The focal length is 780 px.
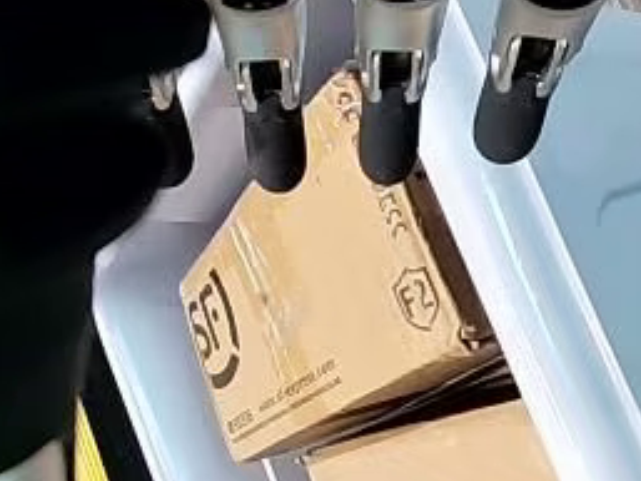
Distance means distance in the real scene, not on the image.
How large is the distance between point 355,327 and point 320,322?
28 millimetres

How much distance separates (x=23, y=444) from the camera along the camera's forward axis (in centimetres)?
6.4

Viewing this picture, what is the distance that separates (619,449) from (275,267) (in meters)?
0.240

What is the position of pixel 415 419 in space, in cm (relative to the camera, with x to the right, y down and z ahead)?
(5.5, 10.4, 44.3)

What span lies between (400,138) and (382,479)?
0.323 meters

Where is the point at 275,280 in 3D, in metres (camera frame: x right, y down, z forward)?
(-0.024, 0.022, 0.427)

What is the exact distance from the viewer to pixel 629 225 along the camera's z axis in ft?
0.909

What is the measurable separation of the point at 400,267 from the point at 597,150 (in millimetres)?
97

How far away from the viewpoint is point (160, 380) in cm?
53.4

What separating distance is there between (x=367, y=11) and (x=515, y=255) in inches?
4.37

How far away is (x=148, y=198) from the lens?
65 millimetres

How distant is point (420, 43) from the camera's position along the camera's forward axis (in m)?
0.146

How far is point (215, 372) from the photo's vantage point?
0.506 metres

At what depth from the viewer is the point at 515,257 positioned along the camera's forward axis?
0.228 meters

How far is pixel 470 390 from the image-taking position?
404 millimetres

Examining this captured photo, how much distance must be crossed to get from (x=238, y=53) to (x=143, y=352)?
1.386 feet

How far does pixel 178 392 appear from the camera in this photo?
0.535 m

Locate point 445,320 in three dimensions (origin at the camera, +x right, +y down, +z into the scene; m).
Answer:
(0.052, 0.033, 0.322)
